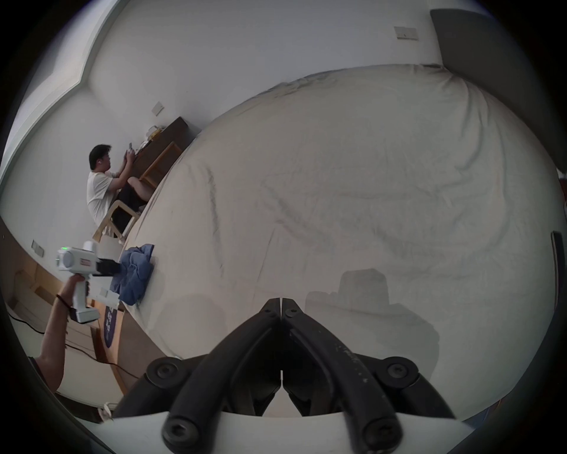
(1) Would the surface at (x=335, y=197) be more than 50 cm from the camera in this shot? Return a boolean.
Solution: False
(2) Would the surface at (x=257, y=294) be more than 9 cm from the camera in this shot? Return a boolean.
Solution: True
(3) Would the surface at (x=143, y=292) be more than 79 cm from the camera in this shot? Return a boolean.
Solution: False
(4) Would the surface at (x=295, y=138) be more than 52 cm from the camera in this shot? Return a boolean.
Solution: False
